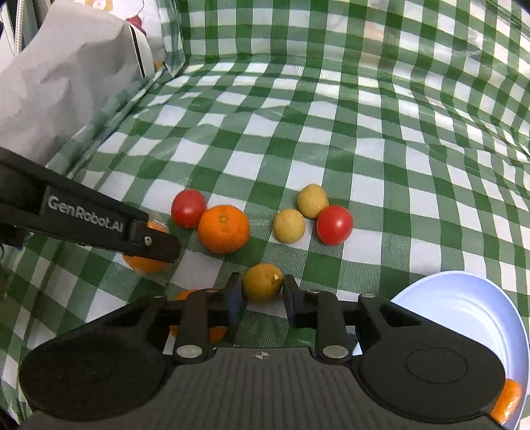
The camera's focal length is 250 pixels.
Input: I'd like to know the distance between the orange seen at (223, 230) and the red tomato seen at (335, 221).
Output: 8.3 centimeters
Input: How wide is the orange seen at (223, 230) from the gripper's point of view?
Output: 3.8 centimeters
Input: Width across the red tomato seen at (335, 221), please.
Output: 2.9 centimeters
Input: Could you figure out which of the brownish-yellow round fruit seen at (262, 281) and the red tomato seen at (335, 221) is farther away?
Output: the red tomato
